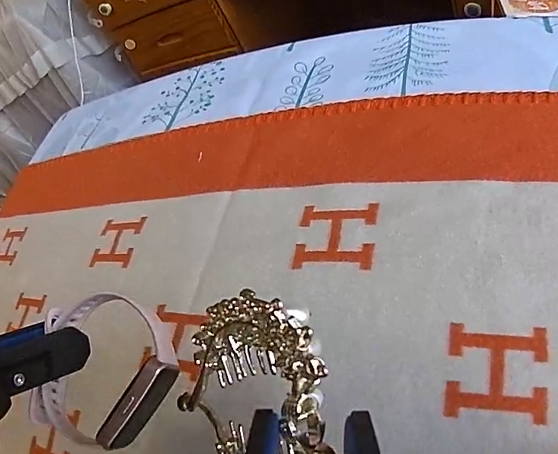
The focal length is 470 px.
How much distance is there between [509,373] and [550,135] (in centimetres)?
15.0

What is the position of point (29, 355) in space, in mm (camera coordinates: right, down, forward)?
(-96, 45, 153)

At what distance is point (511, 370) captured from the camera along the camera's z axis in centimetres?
17.4

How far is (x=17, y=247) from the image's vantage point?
0.41m

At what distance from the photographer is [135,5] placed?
39.39 inches

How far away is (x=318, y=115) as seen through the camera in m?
0.33

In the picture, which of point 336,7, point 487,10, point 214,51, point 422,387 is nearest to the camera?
point 422,387

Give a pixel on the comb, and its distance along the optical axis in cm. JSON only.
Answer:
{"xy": [272, 365], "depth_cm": 13.9}

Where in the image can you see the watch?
[128,380]

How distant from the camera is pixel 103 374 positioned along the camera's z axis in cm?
26.7

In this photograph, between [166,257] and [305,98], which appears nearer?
[166,257]

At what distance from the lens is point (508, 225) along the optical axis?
21.6 centimetres

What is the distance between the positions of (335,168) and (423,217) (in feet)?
0.23

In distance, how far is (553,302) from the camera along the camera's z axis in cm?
18.4

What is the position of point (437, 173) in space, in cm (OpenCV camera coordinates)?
(9.0, -3.2, 25.4)

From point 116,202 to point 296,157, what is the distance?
15.9cm

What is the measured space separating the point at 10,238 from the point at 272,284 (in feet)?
1.08

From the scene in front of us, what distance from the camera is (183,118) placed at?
40.4 cm

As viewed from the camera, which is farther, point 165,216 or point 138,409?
point 165,216
